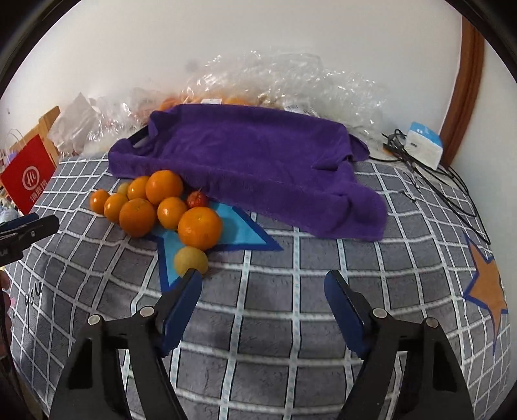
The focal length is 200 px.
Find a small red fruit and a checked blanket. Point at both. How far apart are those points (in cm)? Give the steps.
Small red fruit: at (198, 199), depth: about 18.8 cm
Checked blanket: at (290, 323), depth: about 13.1 cm
Offset in the image plane: about 12.7 cm
Depth offset = 18.8 - 13.1 = 5.7 cm
Total distance = sqrt(offset in the image plane^2 + depth offset^2) = sqrt(12.7^2 + 5.7^2) = 13.9 cm
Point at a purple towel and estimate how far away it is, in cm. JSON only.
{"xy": [258, 161], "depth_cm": 25.2}
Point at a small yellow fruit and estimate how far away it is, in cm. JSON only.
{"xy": [191, 259], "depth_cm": 14.4}
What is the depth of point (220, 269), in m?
0.16
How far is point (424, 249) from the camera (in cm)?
16.5
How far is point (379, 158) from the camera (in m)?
0.29
